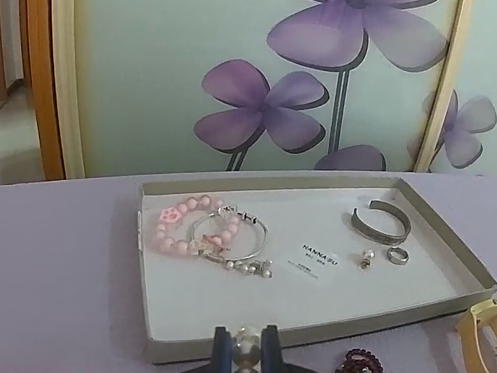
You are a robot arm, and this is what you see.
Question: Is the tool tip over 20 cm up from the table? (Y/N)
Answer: N

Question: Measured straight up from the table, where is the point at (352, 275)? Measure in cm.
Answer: Its height is 0.0 cm.

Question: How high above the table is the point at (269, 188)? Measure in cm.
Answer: It's 1.5 cm up.

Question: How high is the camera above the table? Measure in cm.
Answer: It's 21.9 cm up.

